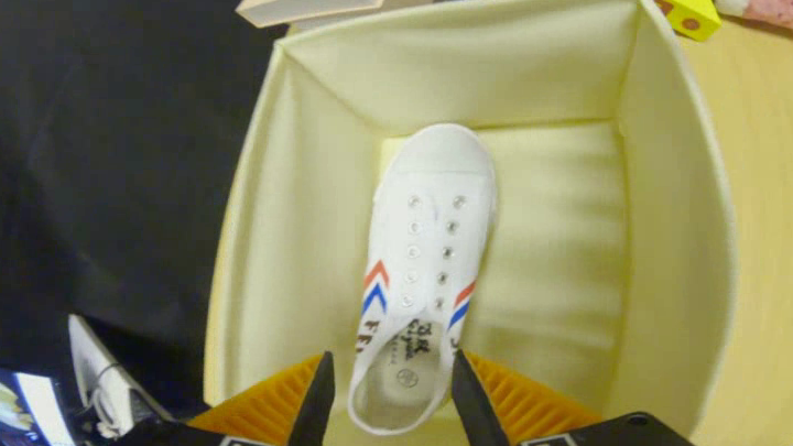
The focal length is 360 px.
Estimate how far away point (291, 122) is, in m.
0.190
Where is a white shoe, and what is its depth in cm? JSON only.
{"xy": [422, 263], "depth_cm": 24.1}
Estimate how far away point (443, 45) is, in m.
0.165
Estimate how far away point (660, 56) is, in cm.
10.9
